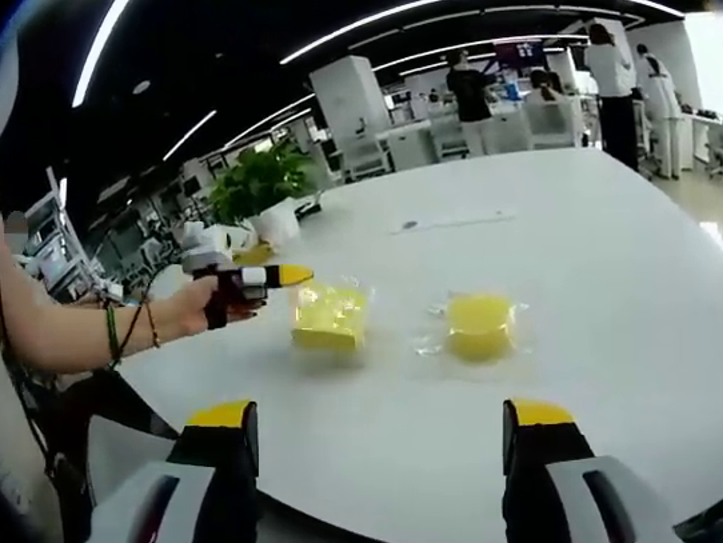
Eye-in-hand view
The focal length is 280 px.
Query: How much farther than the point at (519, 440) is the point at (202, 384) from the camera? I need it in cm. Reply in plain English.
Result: The depth gap between the point at (519, 440) and the farther point at (202, 384) is 36.8 centimetres.
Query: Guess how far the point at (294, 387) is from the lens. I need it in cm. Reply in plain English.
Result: Relative to the camera, the point at (294, 387) sits at a depth of 36.2 centimetres.
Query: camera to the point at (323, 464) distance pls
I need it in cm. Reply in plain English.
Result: The photo places the point at (323, 464) at a depth of 24.8 centimetres.
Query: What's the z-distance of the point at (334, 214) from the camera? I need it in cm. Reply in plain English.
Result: The estimated depth of the point at (334, 214) from the camera is 98.0 centimetres.
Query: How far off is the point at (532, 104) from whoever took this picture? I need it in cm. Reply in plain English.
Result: The distance between the camera and the point at (532, 104) comes out to 177.3 centimetres.
